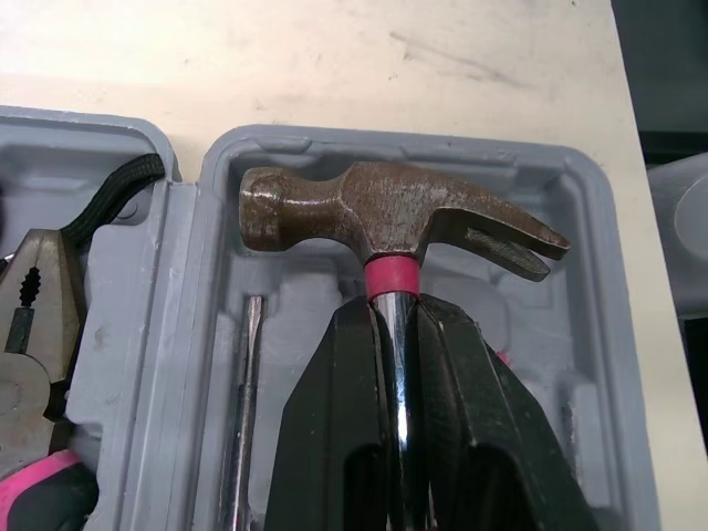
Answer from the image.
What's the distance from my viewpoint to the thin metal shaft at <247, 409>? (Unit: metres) approximately 0.109 m
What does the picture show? A claw hammer with a rusty head and a red collar is between black gripper fingers above a grey plastic tool case, with pliers on the left.
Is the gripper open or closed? Closed around the hammer's shaft
